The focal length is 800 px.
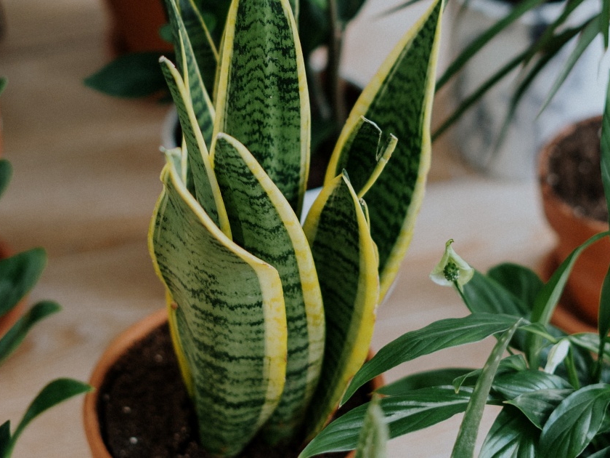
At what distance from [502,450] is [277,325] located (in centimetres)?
15

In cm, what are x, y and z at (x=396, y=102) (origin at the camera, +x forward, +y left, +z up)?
(50, -6, 8)

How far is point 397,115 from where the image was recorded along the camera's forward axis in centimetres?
50

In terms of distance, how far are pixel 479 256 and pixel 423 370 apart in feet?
0.58

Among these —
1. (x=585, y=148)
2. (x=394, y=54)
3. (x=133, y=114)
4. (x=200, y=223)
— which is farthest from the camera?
(x=133, y=114)

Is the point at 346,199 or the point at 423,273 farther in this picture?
the point at 423,273

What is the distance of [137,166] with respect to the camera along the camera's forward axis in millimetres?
1041

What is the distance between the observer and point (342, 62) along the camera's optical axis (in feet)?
3.78

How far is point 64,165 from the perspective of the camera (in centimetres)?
104

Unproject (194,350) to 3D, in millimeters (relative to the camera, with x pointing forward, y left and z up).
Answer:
(528, 73, -79)

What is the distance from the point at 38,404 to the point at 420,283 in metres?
0.53

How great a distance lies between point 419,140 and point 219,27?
0.31 m

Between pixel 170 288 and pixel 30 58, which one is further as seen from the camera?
pixel 30 58

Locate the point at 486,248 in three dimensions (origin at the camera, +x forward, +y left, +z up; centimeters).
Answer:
(93, -21, -2)

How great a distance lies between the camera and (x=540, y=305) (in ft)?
1.69

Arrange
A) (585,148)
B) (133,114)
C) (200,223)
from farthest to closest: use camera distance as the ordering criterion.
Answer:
(133,114), (585,148), (200,223)

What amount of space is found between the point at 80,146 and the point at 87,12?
1.00 feet

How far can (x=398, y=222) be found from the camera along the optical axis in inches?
20.2

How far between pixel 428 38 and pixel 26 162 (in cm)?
72

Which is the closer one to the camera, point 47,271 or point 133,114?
point 47,271

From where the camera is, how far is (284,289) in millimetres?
489

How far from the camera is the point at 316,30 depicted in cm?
84

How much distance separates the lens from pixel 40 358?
826mm
